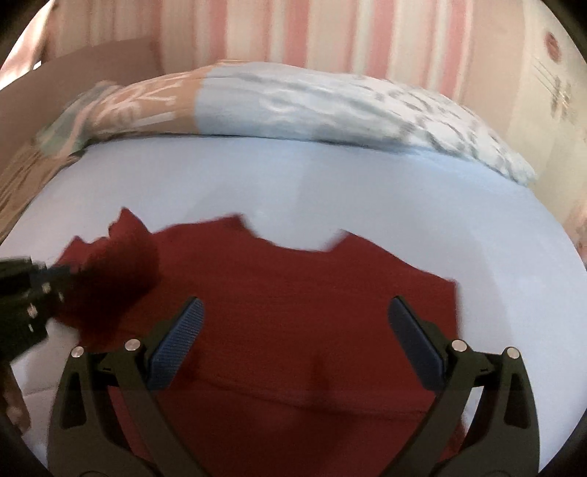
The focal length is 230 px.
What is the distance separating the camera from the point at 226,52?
108.9cm

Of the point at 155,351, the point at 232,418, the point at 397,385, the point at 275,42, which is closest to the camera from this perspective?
the point at 155,351

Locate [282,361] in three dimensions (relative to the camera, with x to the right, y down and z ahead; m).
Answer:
(-0.009, 0.107, 0.170)

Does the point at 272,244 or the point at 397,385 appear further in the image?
the point at 272,244

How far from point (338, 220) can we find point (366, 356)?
0.191 m

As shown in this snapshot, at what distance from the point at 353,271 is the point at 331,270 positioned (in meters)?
0.025

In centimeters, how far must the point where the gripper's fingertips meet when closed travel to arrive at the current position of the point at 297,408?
10.0

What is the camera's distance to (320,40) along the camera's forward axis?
100.9 cm

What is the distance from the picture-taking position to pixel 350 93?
505mm

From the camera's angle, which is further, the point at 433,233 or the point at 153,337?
the point at 433,233

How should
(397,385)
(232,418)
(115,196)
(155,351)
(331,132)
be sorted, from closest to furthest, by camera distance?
(155,351), (232,418), (397,385), (115,196), (331,132)

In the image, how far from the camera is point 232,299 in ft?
0.687

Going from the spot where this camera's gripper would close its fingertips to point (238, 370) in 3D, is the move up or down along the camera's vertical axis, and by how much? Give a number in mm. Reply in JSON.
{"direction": "down", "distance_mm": 76}

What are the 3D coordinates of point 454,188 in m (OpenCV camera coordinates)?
(0.370, -0.107, 0.417)

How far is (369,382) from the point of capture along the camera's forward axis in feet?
0.508

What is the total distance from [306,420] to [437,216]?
0.368 m

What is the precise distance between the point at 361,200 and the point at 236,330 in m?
0.274

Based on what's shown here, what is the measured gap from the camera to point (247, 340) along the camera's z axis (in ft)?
0.593

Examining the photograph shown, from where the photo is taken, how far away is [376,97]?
1.794ft

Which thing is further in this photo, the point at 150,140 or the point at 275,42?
the point at 275,42

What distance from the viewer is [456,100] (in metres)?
1.082

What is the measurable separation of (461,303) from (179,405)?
324 millimetres

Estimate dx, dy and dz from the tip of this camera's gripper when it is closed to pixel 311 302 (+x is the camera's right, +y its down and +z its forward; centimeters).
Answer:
(1.6, 3.0, 8.4)

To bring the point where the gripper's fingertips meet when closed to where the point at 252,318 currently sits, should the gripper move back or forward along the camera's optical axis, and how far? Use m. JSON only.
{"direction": "forward", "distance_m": 0.068}

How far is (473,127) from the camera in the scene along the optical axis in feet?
1.858

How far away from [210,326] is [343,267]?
151 mm

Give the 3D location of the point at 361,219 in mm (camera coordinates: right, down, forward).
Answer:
(99, -21, 320)
